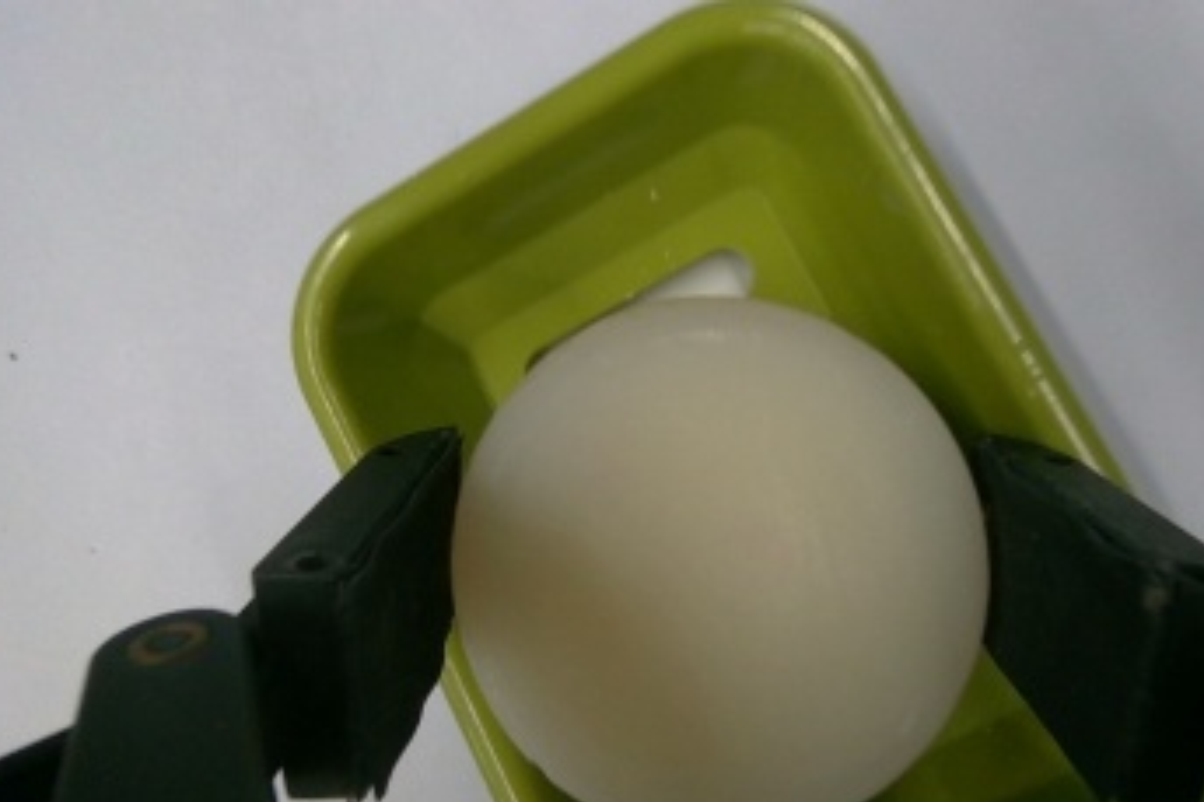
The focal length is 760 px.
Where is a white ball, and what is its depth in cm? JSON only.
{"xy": [722, 551], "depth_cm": 7.2}
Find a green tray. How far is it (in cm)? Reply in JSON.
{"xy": [726, 141], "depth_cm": 12.0}
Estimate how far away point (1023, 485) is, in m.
0.08
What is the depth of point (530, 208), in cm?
11.7
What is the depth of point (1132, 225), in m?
0.12
